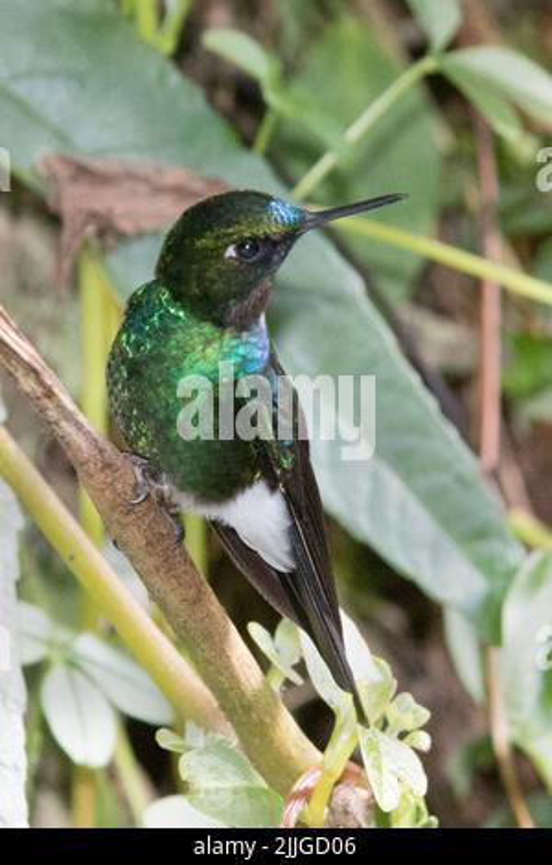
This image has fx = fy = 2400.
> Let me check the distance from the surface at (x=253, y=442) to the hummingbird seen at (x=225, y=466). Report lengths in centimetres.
0.6 centimeters
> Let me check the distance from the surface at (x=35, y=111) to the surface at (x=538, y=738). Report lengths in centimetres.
15.0 centimeters
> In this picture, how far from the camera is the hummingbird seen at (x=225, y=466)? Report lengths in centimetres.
36.7 centimeters
